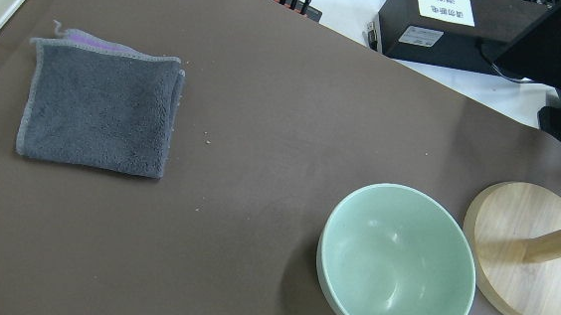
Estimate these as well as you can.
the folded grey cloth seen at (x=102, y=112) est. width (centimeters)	12.7
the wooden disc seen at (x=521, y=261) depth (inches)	17.6
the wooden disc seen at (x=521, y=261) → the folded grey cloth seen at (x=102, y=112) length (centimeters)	41.9
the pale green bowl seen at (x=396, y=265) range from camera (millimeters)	413
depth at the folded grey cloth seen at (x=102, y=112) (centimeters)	40.5
